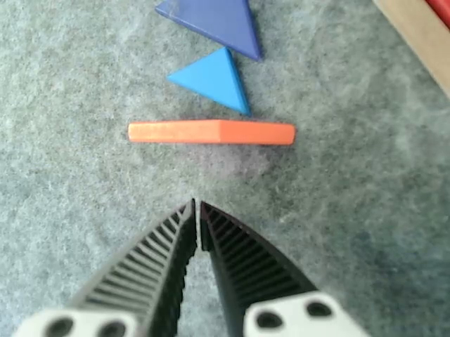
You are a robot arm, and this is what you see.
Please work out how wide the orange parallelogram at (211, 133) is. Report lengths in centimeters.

1 cm

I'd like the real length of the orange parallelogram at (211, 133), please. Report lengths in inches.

3 in

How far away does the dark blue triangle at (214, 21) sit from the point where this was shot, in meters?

0.17 m

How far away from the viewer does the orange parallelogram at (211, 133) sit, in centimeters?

14 cm

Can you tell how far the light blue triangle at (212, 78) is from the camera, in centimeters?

17 cm

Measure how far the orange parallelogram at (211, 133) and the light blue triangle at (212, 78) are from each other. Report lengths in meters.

0.04 m

